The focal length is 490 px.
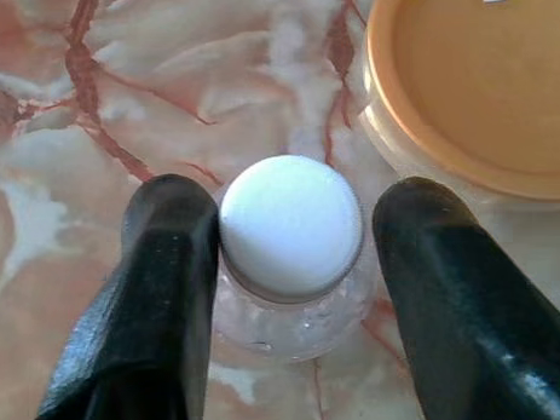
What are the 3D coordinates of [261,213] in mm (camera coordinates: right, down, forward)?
(-4, 1, 98)

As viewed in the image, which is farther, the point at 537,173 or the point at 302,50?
the point at 302,50

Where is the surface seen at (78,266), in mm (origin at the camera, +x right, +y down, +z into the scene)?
(-94, 26, 224)

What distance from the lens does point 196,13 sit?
0.262 m

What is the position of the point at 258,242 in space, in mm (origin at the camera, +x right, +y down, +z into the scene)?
(-4, 6, 96)

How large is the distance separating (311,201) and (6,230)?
0.189 metres

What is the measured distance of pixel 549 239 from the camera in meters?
0.231

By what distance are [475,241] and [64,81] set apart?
237mm

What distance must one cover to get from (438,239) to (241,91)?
0.614ft

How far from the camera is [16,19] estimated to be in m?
0.261

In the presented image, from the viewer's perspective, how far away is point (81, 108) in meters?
0.246

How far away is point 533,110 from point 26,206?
231mm

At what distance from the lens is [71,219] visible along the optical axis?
230 millimetres

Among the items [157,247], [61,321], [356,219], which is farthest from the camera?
[61,321]

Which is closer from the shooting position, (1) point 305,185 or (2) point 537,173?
(1) point 305,185

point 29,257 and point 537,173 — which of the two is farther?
point 29,257

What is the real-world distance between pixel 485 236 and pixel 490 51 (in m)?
0.153

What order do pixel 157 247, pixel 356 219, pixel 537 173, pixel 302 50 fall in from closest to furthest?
pixel 157 247
pixel 356 219
pixel 537 173
pixel 302 50

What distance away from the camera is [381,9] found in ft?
0.642

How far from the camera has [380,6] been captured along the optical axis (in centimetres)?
19.6

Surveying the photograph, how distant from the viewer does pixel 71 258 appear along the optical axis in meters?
0.225

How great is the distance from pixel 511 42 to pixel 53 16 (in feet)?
0.769

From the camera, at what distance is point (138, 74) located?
252mm
